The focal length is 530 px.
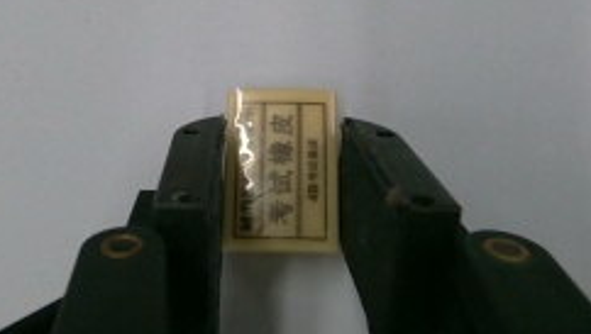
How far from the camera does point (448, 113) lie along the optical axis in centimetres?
12.4

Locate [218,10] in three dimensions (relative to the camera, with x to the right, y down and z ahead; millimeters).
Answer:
(-19, -38, 126)

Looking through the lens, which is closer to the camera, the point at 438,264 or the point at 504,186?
the point at 438,264

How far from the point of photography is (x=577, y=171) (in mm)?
123

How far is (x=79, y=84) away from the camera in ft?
0.395

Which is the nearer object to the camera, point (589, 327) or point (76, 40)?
point (589, 327)

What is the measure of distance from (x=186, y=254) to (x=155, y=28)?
0.074 meters

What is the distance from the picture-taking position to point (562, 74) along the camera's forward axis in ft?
0.419

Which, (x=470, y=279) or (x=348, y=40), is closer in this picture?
(x=470, y=279)

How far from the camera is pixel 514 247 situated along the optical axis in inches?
2.82

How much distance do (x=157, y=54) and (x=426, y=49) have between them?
63 mm

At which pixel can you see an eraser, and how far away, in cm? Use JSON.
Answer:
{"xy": [279, 167], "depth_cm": 9.0}

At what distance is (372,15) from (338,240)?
0.196ft

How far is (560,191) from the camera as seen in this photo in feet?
0.399

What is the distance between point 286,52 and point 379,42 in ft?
0.072

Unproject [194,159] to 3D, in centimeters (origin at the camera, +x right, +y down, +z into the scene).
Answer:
(-1.6, -0.1, 8.0)

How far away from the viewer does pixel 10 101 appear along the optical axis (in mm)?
119

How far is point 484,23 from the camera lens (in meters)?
0.129
